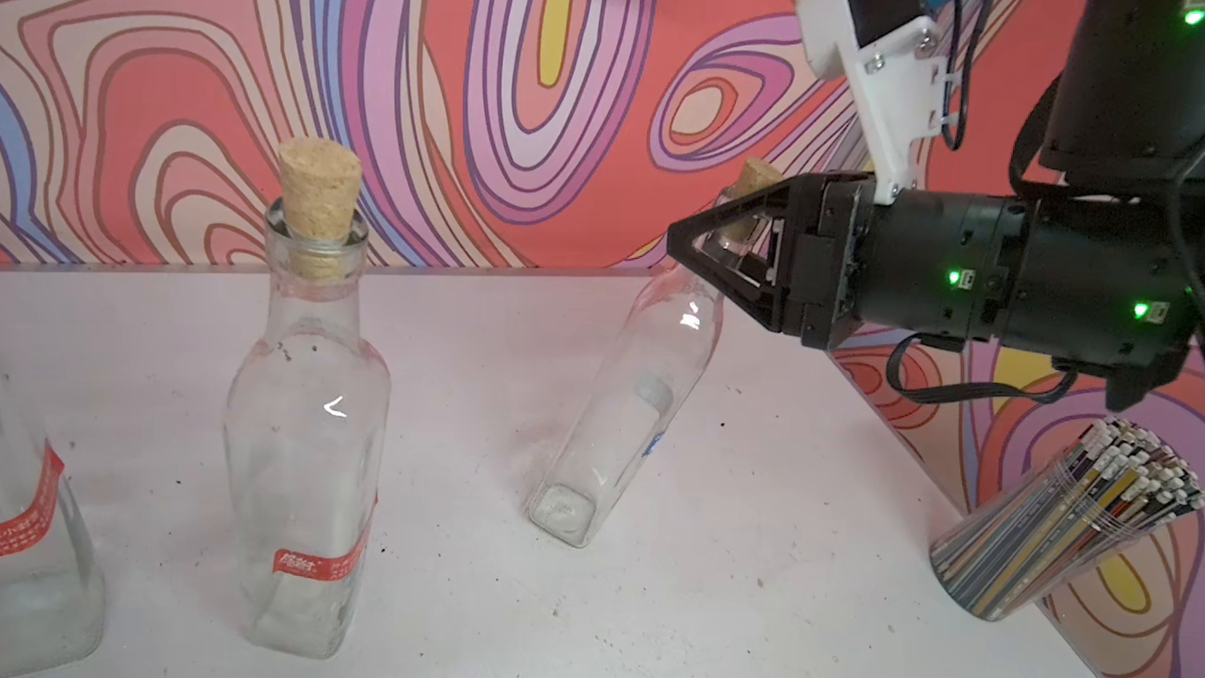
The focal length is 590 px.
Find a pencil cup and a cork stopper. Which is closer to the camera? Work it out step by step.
Pencil cup: pixel (1044, 530), depth: about 49.4 cm
Cork stopper: pixel (316, 163), depth: about 16.8 cm
Compare the depths: 16.8 < 49.4
Closer to the camera: cork stopper
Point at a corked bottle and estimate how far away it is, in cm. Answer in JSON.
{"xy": [311, 387], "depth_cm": 21.0}
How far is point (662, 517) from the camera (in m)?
0.506
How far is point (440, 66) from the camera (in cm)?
51.6
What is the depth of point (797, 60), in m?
0.666
